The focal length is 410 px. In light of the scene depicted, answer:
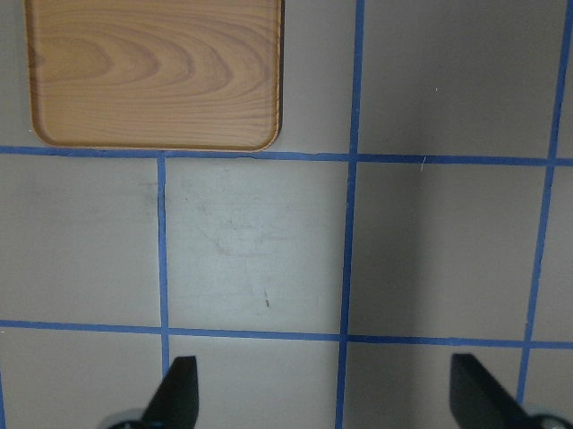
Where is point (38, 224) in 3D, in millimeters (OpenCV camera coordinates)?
(-331, 14, 543)

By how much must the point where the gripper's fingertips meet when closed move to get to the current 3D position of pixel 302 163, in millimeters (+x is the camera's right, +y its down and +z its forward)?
(3, -122, 357)

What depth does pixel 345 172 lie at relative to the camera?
51.7 cm

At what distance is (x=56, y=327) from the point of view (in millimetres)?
565

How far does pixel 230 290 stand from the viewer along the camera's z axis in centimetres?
54.7

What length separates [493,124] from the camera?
19.70 inches

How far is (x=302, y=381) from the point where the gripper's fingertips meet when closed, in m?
0.44

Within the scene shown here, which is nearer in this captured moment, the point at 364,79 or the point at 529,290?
the point at 364,79

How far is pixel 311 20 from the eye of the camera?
1.605 ft

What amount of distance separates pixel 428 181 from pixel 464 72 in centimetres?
13.5

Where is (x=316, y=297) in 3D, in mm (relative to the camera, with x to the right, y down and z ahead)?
(34, 110, 544)

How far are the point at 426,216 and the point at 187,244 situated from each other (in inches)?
12.13

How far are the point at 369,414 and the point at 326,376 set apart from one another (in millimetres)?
81

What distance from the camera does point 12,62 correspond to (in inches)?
20.06

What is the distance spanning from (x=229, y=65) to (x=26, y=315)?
1.423ft

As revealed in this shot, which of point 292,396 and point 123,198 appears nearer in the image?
point 123,198

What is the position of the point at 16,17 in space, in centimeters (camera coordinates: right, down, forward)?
(-33.4, -24.0, 50.1)

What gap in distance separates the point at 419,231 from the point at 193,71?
0.34 m

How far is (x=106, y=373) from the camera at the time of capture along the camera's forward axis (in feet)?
1.88

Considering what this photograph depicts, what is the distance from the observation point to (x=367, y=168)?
515 mm

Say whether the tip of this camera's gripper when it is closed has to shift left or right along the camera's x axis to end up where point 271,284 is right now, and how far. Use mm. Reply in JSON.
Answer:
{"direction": "left", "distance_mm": 36}

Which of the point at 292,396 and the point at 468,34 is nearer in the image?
the point at 468,34

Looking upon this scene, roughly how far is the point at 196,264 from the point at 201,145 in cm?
15.6

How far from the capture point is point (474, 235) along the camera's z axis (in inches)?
20.58

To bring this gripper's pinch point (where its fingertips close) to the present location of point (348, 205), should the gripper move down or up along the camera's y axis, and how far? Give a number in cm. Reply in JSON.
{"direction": "up", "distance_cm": 6.9}
